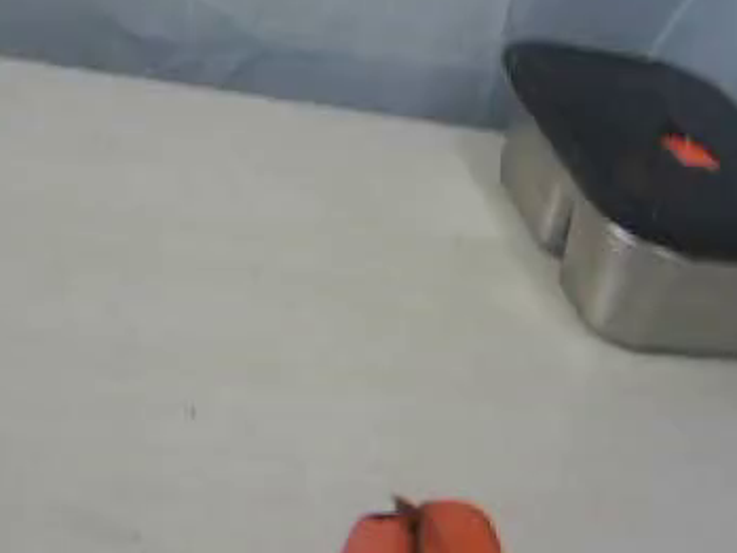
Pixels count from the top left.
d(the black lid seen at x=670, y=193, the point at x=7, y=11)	16.8 in
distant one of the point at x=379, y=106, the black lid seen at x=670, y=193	The point at x=379, y=106
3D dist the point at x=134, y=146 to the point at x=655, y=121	11.4 in
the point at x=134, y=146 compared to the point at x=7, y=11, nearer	The point at x=134, y=146
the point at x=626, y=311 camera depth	19.7 in
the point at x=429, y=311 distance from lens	19.9 in
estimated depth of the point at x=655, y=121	22.9 in
